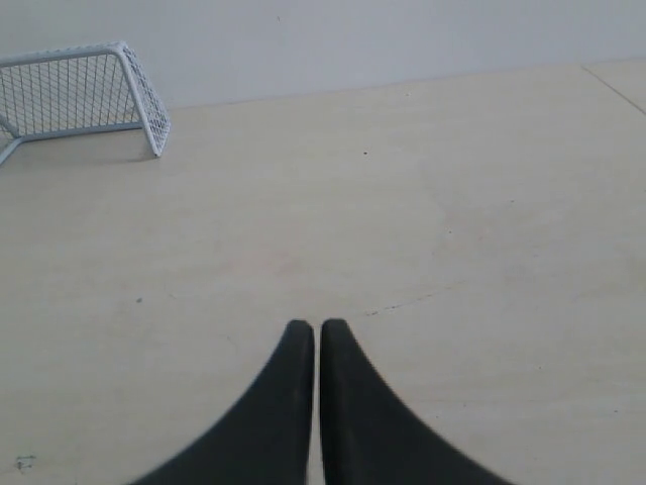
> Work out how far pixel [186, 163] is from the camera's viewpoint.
Depth: 55.9 centimeters.
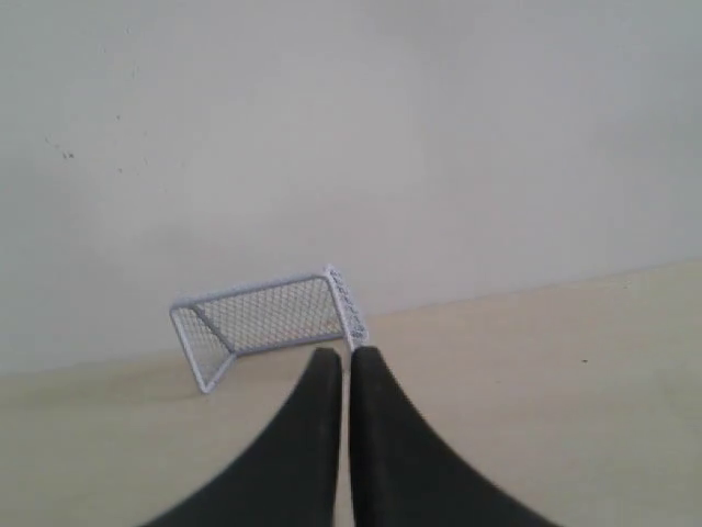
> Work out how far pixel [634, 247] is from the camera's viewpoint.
Depth: 65.7 centimeters.
